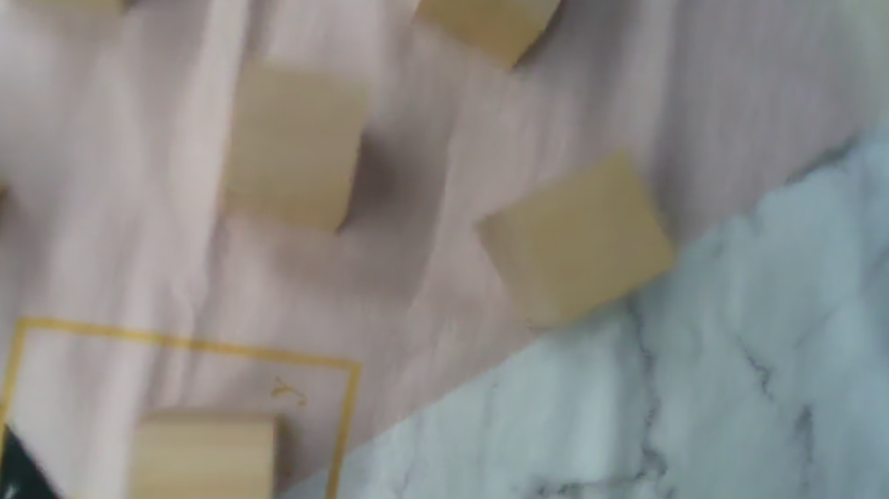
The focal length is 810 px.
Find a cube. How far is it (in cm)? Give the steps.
Location: (300, 108)
Edge pixels: (231, 134), (356, 159)
Size in pixels = √((356 - 231)² + (159 - 134)²) = 127 px
Real size ≈ 5.6 cm
Depth = focal length · real size / size in pixels = 810 · 5.6 / 127 = 35.7 cm
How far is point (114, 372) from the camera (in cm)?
40.5
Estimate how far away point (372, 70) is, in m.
0.423
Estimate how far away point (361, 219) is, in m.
0.419
